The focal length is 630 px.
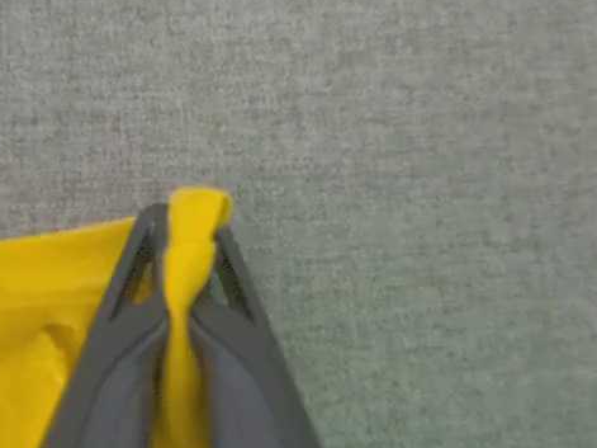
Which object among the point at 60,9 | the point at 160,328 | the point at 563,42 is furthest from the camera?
the point at 563,42

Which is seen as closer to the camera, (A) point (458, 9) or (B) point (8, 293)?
(B) point (8, 293)

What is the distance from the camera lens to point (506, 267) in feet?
0.372

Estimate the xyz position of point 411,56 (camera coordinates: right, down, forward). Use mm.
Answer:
(20, -30, 116)

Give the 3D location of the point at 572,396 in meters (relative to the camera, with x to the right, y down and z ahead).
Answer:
(0.043, 0.027, 0.113)

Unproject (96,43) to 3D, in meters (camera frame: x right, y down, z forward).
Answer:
(-0.035, -0.031, 0.103)

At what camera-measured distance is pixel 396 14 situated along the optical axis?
0.116 metres

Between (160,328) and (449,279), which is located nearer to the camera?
(160,328)

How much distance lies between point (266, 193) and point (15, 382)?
0.049m

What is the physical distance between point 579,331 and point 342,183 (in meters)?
0.045

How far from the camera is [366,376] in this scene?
10.6 cm

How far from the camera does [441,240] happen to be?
0.111m

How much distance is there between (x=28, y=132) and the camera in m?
0.098

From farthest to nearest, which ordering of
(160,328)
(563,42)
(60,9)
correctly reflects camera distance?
(563,42) > (60,9) > (160,328)

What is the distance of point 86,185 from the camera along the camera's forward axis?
0.324 feet

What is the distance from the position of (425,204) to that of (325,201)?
0.017 metres

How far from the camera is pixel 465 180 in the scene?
11.4cm

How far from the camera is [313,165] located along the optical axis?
0.355 ft

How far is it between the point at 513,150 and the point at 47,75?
0.083 metres

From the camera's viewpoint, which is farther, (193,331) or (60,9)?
(60,9)

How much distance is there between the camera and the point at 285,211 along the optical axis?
10.6 centimetres
